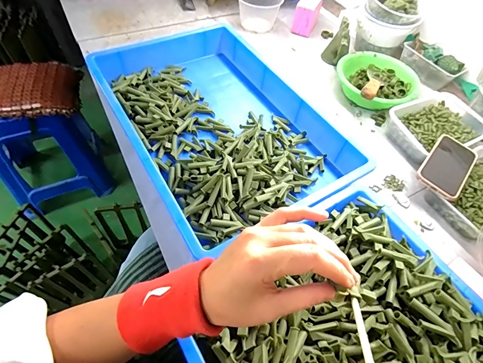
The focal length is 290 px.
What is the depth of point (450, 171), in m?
0.57
